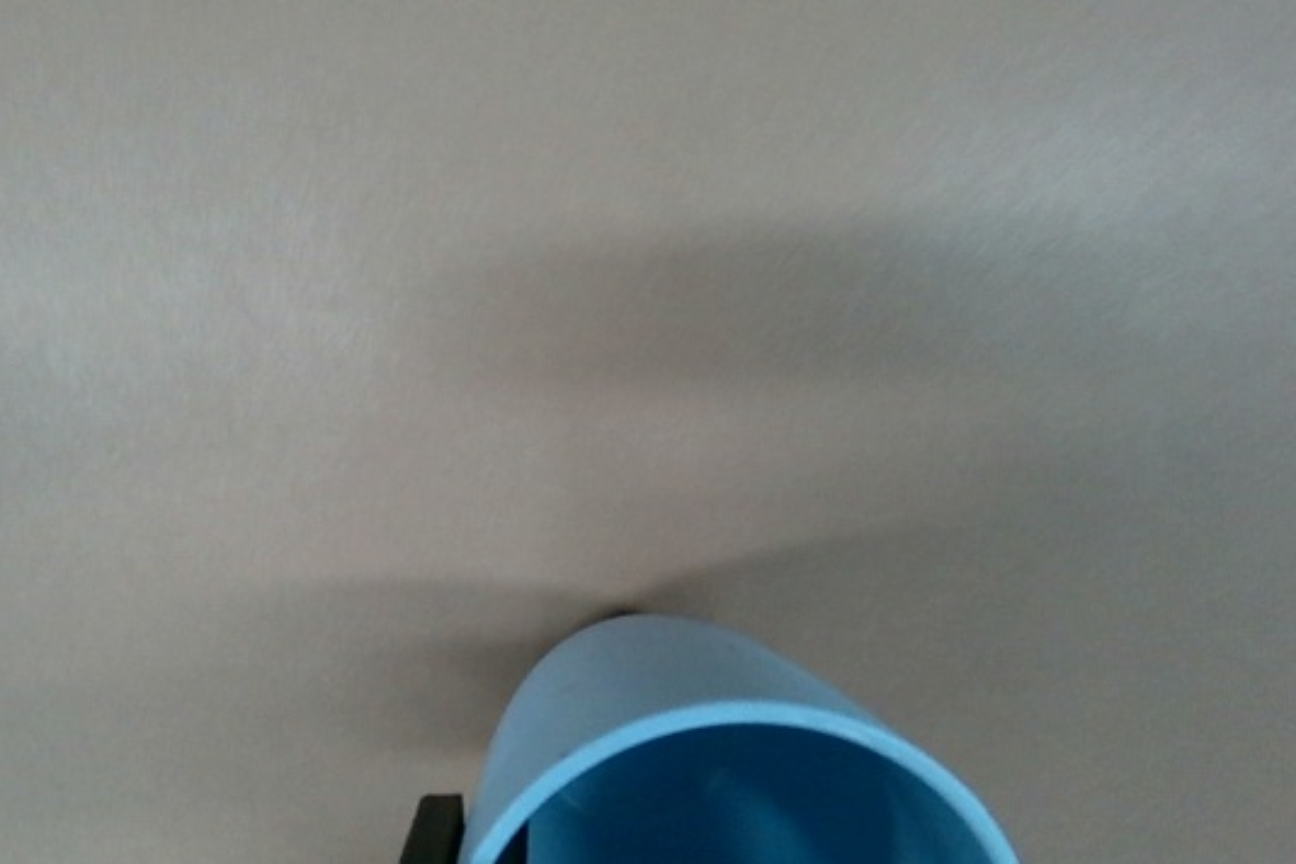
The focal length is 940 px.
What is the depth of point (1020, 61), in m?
0.188
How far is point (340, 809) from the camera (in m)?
0.226
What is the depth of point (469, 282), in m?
0.198
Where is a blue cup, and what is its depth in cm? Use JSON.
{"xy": [695, 780], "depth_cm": 22.1}
